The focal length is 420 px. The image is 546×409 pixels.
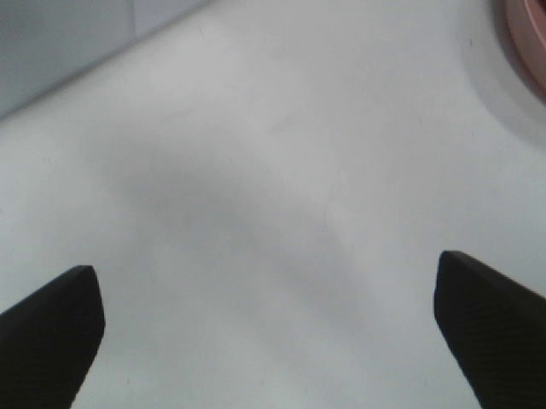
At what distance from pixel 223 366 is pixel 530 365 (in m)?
0.18

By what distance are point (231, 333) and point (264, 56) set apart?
183 mm

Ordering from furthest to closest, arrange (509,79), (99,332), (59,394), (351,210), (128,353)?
(509,79), (351,210), (128,353), (99,332), (59,394)

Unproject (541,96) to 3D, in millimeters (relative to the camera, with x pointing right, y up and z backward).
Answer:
(217, 72, -342)

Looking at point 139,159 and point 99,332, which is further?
point 139,159

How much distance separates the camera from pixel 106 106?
256 mm

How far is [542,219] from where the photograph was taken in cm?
30.9

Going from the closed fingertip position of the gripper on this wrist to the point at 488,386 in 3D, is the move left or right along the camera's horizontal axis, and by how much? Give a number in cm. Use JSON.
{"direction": "right", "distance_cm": 5.1}

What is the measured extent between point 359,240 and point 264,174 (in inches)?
2.94

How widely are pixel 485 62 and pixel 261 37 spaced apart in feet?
0.60

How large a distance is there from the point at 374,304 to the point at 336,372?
0.152 feet

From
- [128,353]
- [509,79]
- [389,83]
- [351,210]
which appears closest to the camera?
[128,353]

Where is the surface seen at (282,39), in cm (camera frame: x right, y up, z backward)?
(0.8, 10.4, -30.0)

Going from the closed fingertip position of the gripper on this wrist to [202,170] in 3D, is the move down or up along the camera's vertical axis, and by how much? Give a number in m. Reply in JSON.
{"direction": "up", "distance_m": 0.041}

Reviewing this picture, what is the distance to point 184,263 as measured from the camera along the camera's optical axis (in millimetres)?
243

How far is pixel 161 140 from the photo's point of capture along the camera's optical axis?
0.26 meters

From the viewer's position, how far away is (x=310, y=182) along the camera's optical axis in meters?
0.28

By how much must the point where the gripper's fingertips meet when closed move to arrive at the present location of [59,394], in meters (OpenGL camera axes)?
(-0.049, -0.017, 0.022)

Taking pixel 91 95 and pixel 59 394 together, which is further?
pixel 91 95

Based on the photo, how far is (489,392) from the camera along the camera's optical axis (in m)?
0.10

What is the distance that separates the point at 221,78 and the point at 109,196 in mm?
104

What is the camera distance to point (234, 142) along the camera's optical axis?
0.886 feet

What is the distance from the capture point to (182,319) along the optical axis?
235 mm

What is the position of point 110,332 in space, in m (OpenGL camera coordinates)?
(-0.085, -0.078, -0.225)

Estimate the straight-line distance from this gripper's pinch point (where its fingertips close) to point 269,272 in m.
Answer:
0.13

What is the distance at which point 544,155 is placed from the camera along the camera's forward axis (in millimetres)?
327

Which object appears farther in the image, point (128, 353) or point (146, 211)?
point (146, 211)
